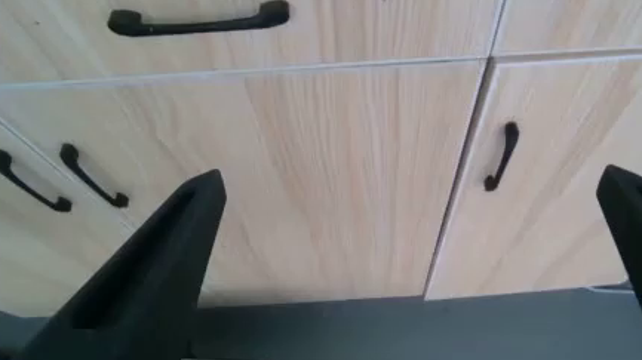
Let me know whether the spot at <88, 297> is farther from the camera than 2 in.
Yes

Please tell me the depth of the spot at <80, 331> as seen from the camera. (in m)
0.078

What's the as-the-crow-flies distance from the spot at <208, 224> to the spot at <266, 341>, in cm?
110.4

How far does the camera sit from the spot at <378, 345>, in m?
1.114

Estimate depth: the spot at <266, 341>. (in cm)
115.0

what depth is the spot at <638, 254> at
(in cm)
9.6

